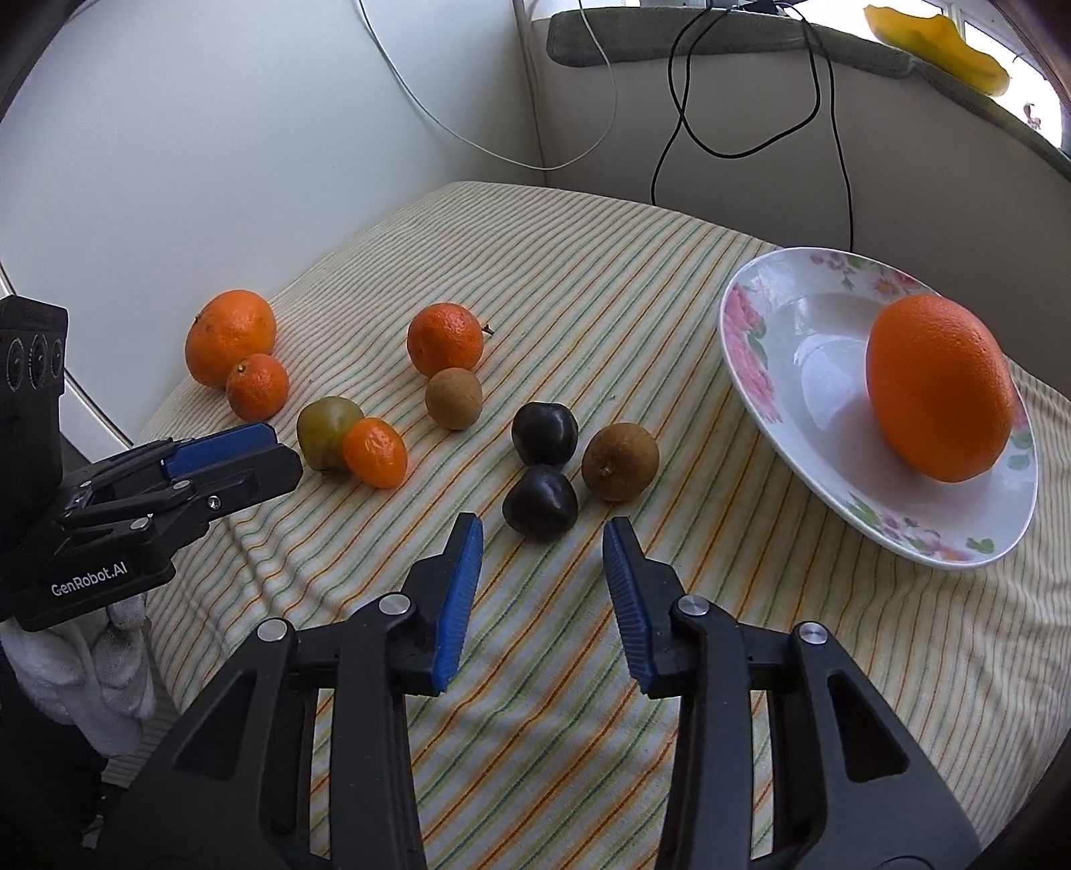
1. Which appears later when sweeping across the photo from left to right, the orange located at column 232, row 327 or the brown kiwi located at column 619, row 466?
The brown kiwi.
2. With the camera looking straight north, which compass direction, east or west, leads from the orange located at column 232, row 327 toward the brown kiwi?
East.
3. If the brown kiwi is ranked as less distant from the camera than the orange located at column 232, row 327, is that ranking correct or wrong?
Correct.
4. Is the part of the flowered plate located at column 797, row 315 lost if only the right half of the frame is kept?
No.
5. Does dragging the flowered plate located at column 797, row 315 rightward take it away from the middle of the image?
Yes.
